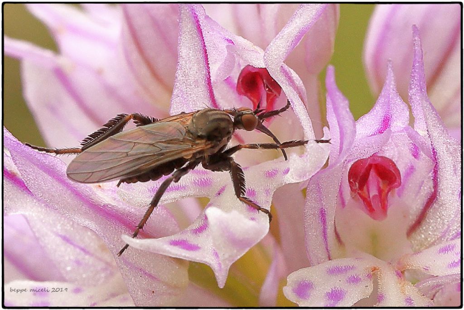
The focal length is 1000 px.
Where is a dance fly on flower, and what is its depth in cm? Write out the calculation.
Pixel: (170, 150)
Edge pixels: (28, 145), (327, 140)
Size in the image = √((327 - 28)² + (145 - 140)²) = 299 px
True size ≈ 1.5 cm
Distance from the camera = focal length · true size / size in the image = 1000 · 1.5 / 299 = 5.0 cm
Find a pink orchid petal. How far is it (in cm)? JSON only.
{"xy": [441, 167], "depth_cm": 4.6}
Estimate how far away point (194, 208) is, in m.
0.059
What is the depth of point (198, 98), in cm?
4.9
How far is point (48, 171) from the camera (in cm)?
4.6
